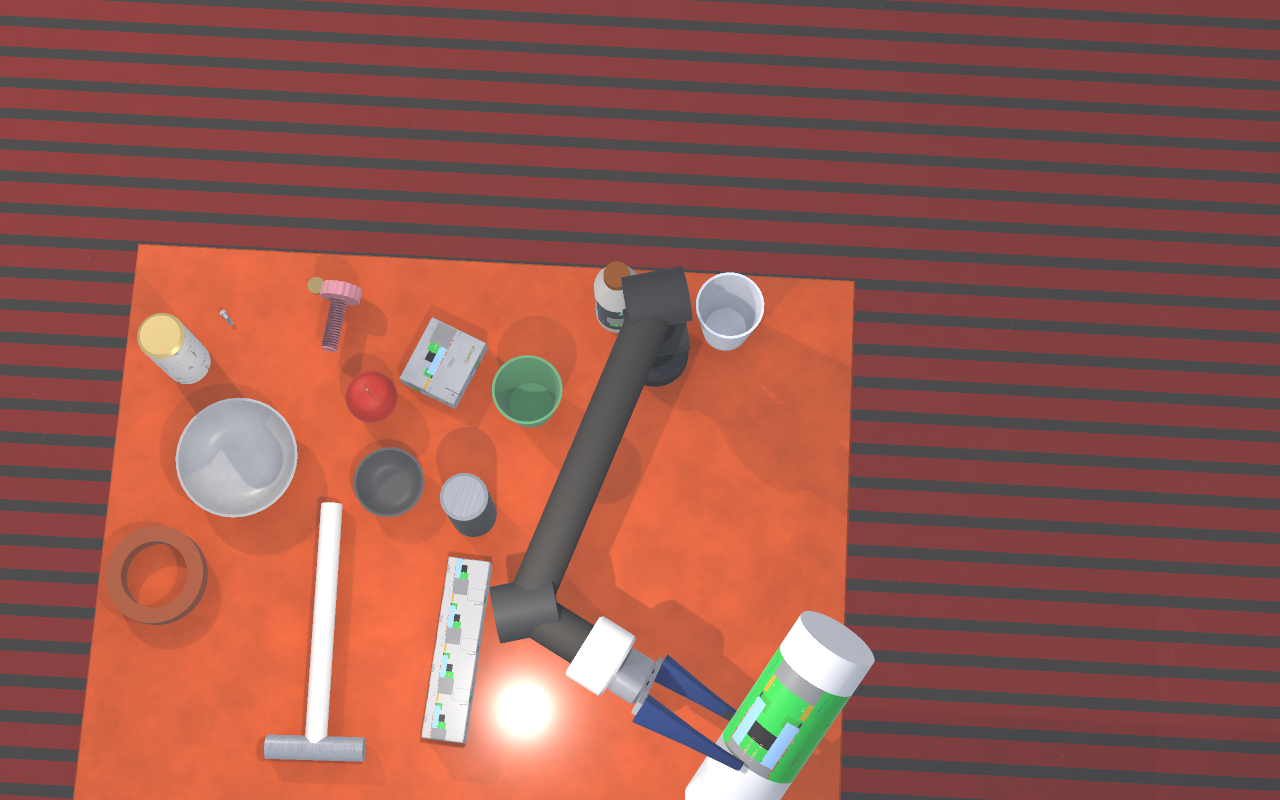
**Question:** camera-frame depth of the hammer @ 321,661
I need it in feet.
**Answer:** Approximately 6.7 feet

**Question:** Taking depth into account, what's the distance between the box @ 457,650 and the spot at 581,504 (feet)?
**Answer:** Approximately 0.9 feet

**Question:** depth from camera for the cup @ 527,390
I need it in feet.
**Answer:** Approximately 7.0 feet

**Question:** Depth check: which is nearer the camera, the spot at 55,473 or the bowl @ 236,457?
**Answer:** The bowl @ 236,457

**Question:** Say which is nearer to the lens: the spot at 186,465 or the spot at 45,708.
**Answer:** The spot at 186,465

